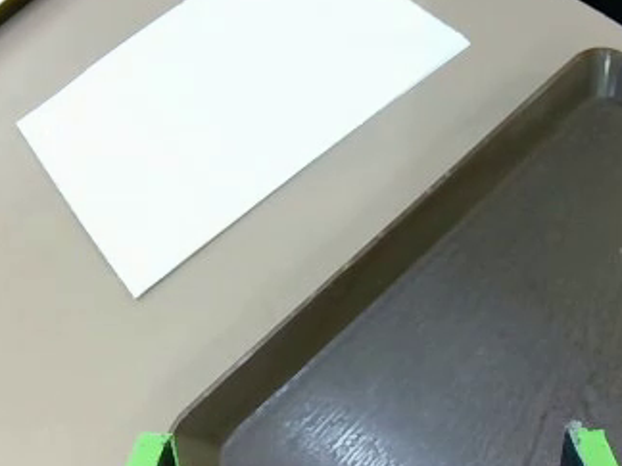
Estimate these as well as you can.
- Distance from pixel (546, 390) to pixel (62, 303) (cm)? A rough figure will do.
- 31 centimetres.
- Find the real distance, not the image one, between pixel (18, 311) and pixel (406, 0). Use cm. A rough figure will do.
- 37 centimetres.
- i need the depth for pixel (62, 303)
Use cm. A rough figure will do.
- 45 centimetres.
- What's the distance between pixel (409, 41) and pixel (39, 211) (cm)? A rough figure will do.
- 30 centimetres.
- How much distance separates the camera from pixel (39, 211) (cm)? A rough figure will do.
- 49 centimetres.
